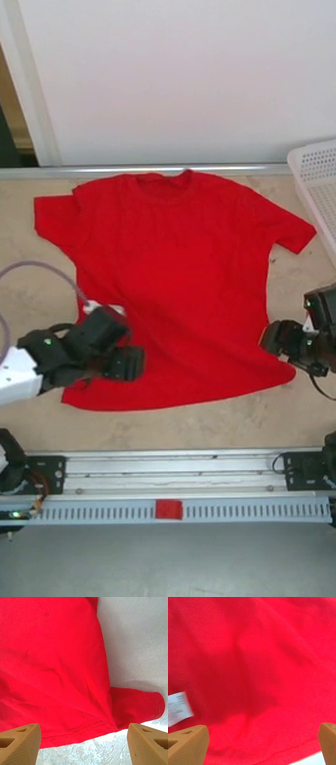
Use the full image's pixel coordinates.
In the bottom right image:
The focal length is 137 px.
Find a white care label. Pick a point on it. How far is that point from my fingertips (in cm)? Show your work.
Where the fingertips would meet: at (262, 729), depth ≈ 9.4 cm
White care label: at (173, 708), depth ≈ 14.5 cm
Forward = object depth - fingertip depth = 14.5 - 9.4 = 5.1 cm
Right of the fingertips ≈ -9.5 cm
Down from the fingertips ≈ -0.4 cm
Straight-line distance = √(forward² + right² + down²) = √(5.1² + (-9.5)² + (-0.4)²) = 10.8 cm
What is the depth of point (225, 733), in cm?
16.1
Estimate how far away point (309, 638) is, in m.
0.18
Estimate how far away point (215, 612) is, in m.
0.16
